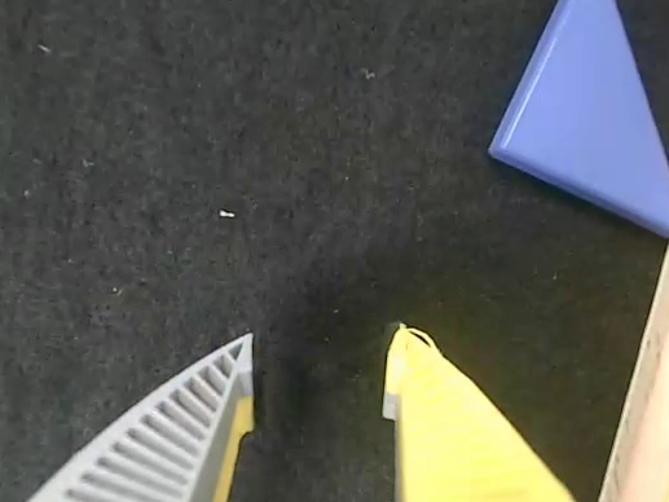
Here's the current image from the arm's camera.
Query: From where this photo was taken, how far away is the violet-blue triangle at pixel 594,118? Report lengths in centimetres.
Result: around 13.6 cm
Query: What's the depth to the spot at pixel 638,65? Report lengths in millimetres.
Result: around 141 mm
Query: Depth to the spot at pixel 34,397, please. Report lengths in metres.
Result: around 0.134 m
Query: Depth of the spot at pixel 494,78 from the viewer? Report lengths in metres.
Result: around 0.138 m
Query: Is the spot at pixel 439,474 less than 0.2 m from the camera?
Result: yes
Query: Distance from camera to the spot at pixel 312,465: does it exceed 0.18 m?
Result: no
